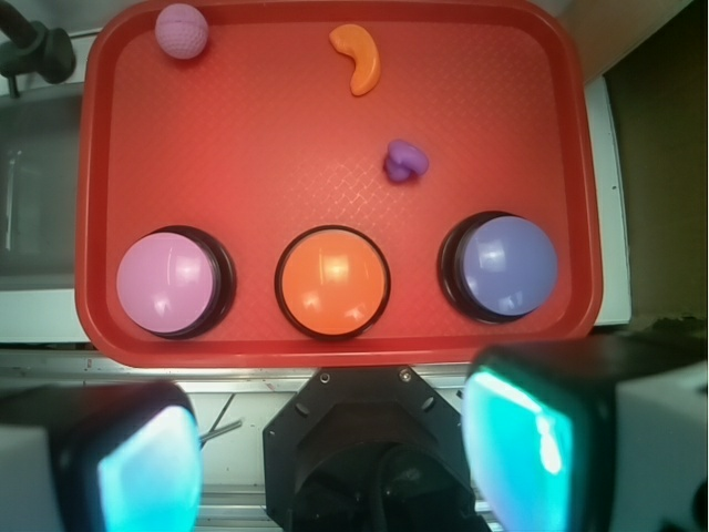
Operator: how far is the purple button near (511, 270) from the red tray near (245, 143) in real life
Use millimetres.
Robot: Roughly 223 millimetres.
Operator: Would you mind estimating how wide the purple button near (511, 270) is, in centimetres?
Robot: Roughly 7.1 centimetres.
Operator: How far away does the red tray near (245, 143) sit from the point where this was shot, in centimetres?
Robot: Roughly 29.1 centimetres.
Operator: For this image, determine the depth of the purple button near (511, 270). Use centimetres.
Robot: Roughly 25.2 centimetres.
